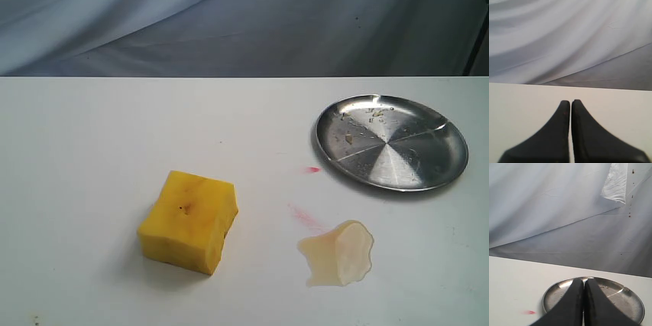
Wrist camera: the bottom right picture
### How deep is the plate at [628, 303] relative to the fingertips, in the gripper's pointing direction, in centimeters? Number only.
33.6

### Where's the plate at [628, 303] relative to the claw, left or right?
right

